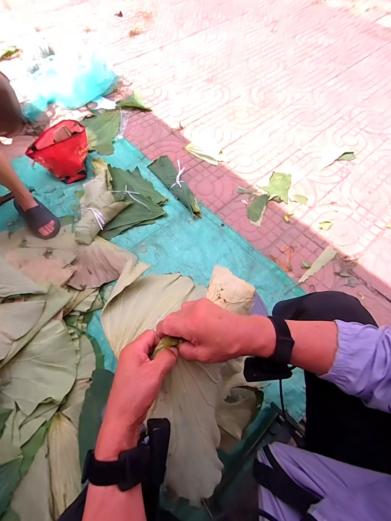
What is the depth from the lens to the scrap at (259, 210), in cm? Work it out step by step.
Edge pixels: (266, 193), (255, 225)
True span parallel to the image plane: about 16.6 cm
Apparent span = sqrt((266 - 255)^2 + (225 - 193)^2) = 34 px
Focal length: about 230 px
Depth = focal length * true span / apparent span = 230 * 16.6 / 34 = 112.3 cm
